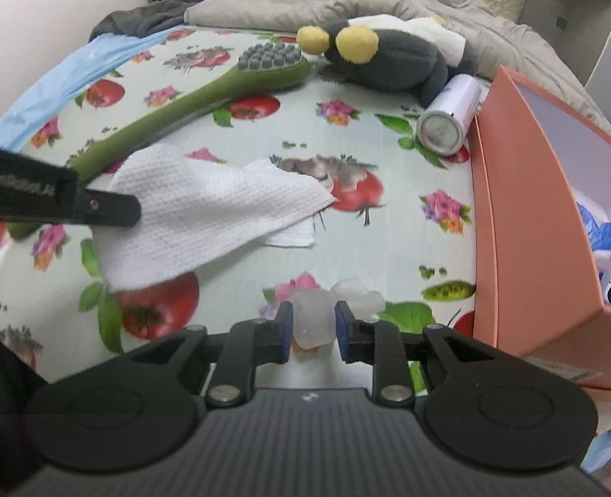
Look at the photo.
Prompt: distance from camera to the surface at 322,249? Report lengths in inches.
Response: Approximately 8.9 inches

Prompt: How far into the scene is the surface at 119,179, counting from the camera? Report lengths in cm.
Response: Approximately 14.6 centimeters

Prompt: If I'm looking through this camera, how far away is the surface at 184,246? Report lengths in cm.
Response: Approximately 18.0 centimeters

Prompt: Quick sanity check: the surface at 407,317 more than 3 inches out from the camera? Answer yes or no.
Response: Yes

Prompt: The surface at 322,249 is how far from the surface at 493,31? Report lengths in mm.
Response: Approximately 764 millimeters

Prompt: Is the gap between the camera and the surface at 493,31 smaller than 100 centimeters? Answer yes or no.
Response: Yes

